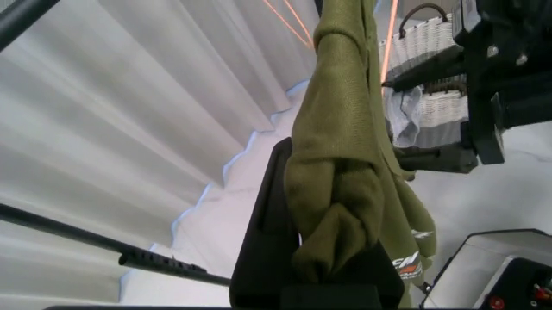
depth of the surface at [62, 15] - 81.2 centimeters
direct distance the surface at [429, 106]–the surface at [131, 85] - 101.1 centimeters
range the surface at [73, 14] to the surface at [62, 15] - 2.8 centimeters
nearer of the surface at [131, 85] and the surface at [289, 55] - the surface at [131, 85]
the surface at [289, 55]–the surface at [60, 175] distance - 114.3 centimeters
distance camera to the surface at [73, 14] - 82.6 centimeters
